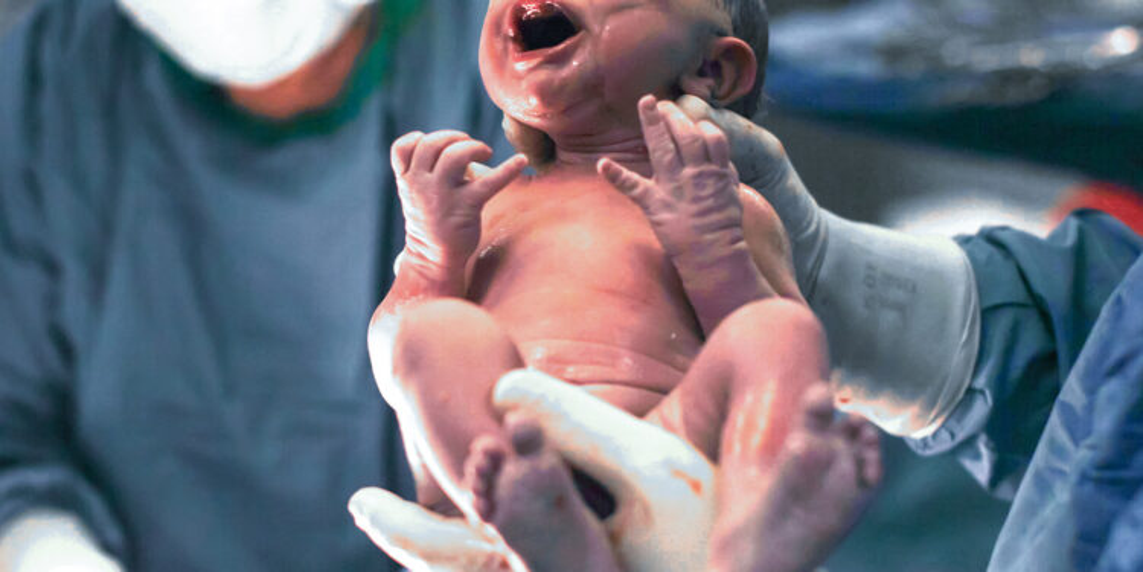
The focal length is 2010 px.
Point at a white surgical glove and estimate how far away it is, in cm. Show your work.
Position in the image: (870, 292)
Opposite edges: (691, 96), (953, 408)
Size in pixels = √((953 − 691)² + (408 − 96)²) = 407 px
True size ≈ 19.0 cm
Depth = focal length × true size / size in pixels = 2010 × 19.0 / 407 = 93.8 cm
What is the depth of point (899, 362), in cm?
93.4
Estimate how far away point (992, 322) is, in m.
0.950
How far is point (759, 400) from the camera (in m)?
0.618
